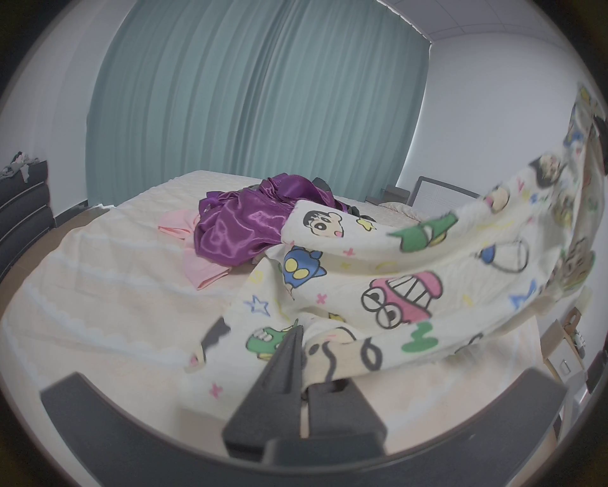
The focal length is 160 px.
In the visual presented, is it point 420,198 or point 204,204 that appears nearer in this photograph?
point 204,204

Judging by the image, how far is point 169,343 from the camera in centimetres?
9.5

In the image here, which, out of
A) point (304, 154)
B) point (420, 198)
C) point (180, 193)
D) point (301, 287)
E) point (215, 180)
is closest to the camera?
point (301, 287)

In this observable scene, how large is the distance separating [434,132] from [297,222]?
2.129 metres

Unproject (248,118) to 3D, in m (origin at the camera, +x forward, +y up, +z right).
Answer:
(1.045, 0.966, -0.422)

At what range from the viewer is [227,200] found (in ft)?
0.727

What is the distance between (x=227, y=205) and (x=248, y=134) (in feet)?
4.095

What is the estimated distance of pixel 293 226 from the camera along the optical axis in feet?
0.443

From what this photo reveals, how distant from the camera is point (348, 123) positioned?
1.275 meters

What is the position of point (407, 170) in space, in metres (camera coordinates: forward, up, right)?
(1.619, 0.851, 1.218)

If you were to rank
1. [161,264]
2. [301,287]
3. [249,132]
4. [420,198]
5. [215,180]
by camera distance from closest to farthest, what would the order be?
[301,287]
[161,264]
[215,180]
[249,132]
[420,198]

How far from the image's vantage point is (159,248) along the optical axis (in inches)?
7.26

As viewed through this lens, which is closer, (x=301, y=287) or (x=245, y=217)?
(x=301, y=287)

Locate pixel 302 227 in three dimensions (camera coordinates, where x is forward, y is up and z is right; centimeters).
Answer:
(13.2, 1.3, -0.1)

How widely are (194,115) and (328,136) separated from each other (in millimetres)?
1126

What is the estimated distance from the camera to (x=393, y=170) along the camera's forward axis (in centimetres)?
170.1

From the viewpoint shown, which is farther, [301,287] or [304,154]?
[304,154]

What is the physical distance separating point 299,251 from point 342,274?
40mm

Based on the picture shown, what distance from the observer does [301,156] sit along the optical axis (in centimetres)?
131.3

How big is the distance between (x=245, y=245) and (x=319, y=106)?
1.516 meters

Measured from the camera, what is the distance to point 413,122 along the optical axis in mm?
1417

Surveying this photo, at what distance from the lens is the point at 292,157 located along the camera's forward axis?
4.257ft

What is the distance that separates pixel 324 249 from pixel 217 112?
147.9 centimetres
